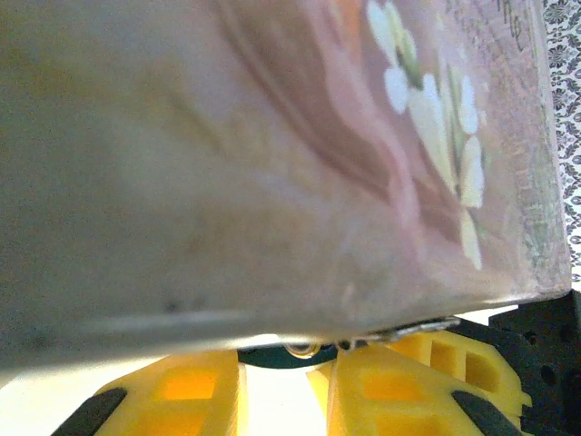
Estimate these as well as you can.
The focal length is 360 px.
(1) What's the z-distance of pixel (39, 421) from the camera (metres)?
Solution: 0.104 metres
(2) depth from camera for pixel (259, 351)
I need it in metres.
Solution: 0.084 metres
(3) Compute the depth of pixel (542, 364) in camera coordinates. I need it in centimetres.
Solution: 12.1 centimetres
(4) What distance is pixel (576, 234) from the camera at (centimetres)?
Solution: 52.8 centimetres
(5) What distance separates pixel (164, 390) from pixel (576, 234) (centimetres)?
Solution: 65.1 centimetres
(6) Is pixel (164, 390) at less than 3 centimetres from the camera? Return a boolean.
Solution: False
